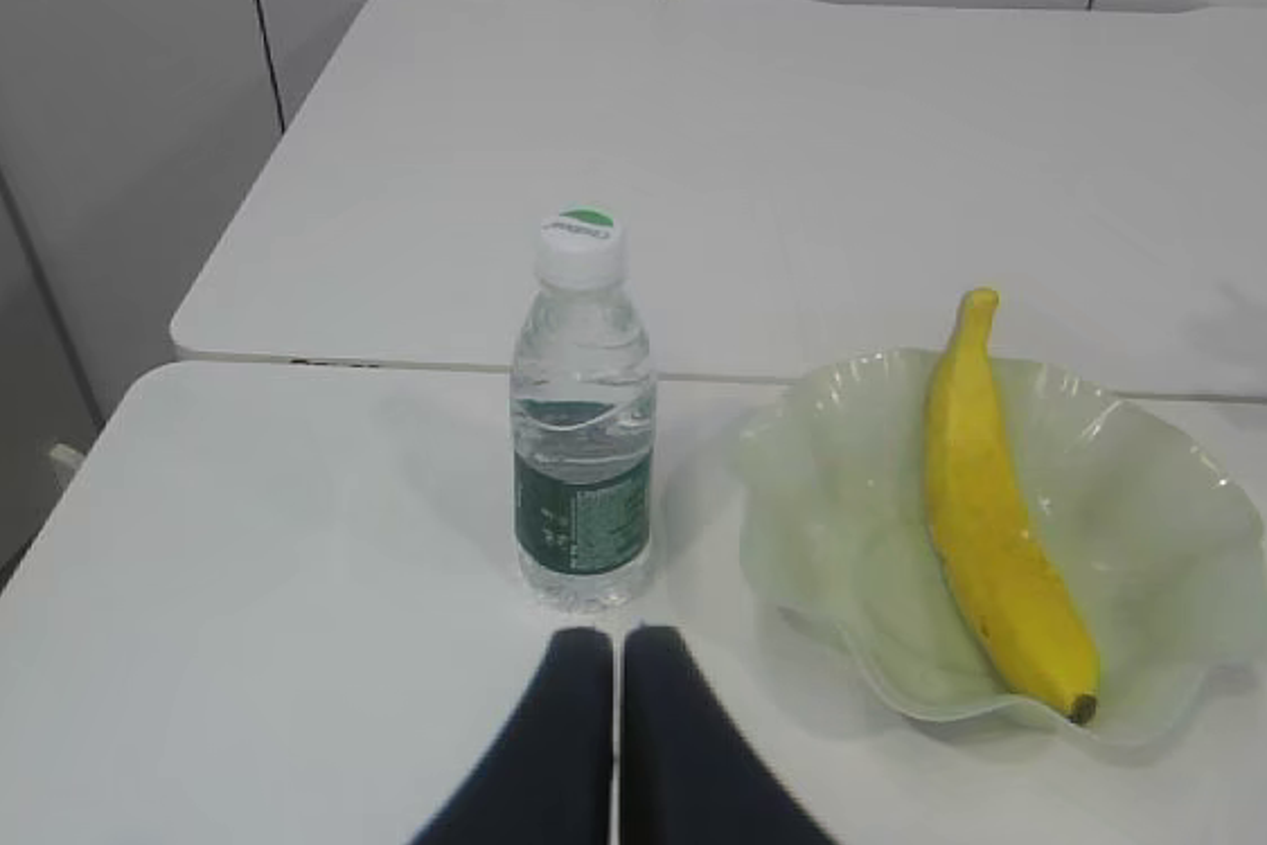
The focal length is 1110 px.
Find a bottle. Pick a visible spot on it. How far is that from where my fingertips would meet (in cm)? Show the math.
Where the fingertips would meet: at (617, 707), depth ≈ 12.0 cm
Bottle: at (585, 442), depth ≈ 41.5 cm
Ahead = object depth − fingertip depth = 41.5 − 12.0 = 29.5 cm
Right of the fingertips ≈ -0.7 cm
Down from the fingertips ≈ -2.2 cm
Total distance = √(ahead² + right² + down²) = √(29.5² + (-0.7)² + (-2.2)²) = 29.6 cm
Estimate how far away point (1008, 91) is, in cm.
90.0
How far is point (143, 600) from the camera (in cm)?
48.4
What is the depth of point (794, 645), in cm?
46.5
